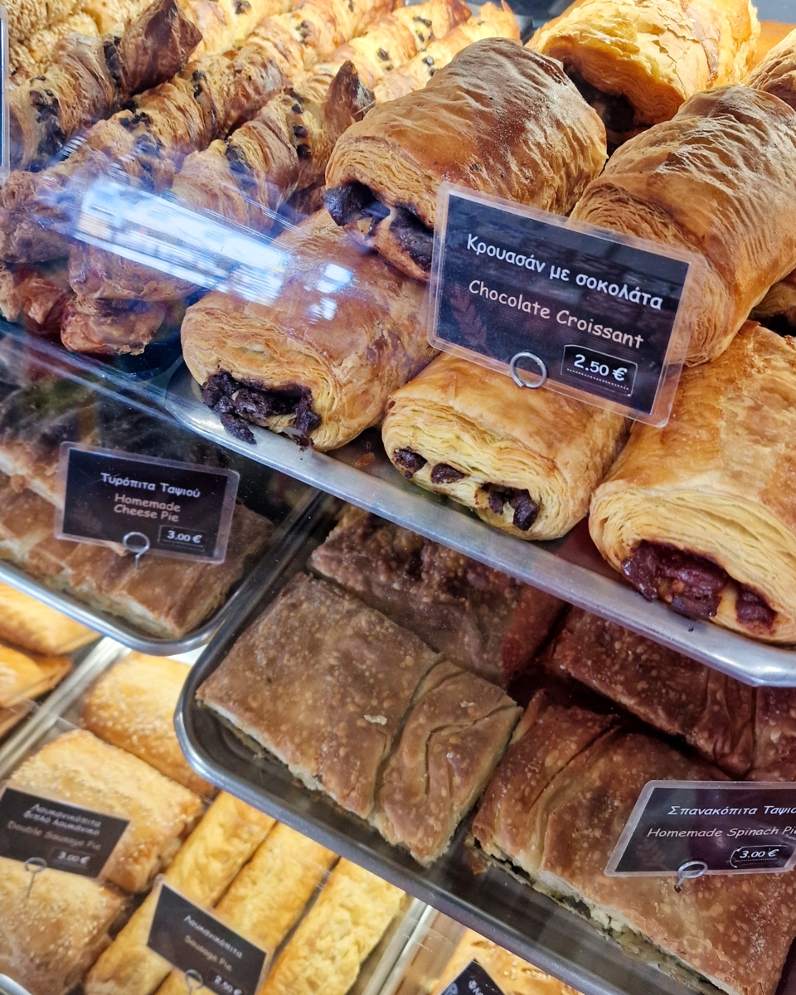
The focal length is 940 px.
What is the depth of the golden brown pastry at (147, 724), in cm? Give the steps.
Opposite edges: (82, 714), (215, 791)
Actual size ~ 9.0 cm
Size in the image = sqrt((215 - 82)**2 + (791 - 714)**2) = 154 px
Depth = focal length * actual size / size in the image = 940 * 9.0 / 154 = 54.9 cm
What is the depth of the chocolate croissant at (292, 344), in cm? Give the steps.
Opposite edges: (224, 428), (412, 279)
Actual size ~ 9.8 cm
Size in the image = sqrt((412 - 224)**2 + (428 - 279)**2) = 240 px
Depth = focal length * actual size / size in the image = 940 * 9.8 / 240 = 38.4 cm
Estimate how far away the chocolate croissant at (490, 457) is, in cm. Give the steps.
Opposite edges: (386, 408), (599, 483)
Actual size ~ 8.4 cm
Size in the image = sqrt((599 - 386)**2 + (483 - 408)**2) = 226 px
Depth = focal length * actual size / size in the image = 940 * 8.4 / 226 = 34.9 cm
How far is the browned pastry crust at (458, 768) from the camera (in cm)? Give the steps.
Opposite edges: (483, 678), (400, 844)
Actual size ~ 8.3 cm
Size in the image = sqrt((483 - 400)**2 + (844 - 678)**2) = 186 px
Depth = focal length * actual size / size in the image = 940 * 8.3 / 186 = 41.9 cm
